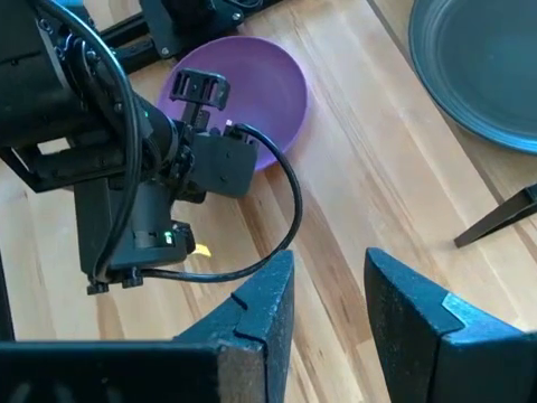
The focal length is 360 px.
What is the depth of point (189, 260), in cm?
43.5
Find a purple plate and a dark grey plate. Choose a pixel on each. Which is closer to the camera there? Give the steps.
Purple plate: pixel (260, 68), depth: about 47.7 cm
Dark grey plate: pixel (530, 65), depth: about 33.8 cm
Compare the depths: 33.8 < 47.7
Closer: dark grey plate
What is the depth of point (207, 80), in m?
0.36
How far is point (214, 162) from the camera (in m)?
0.32
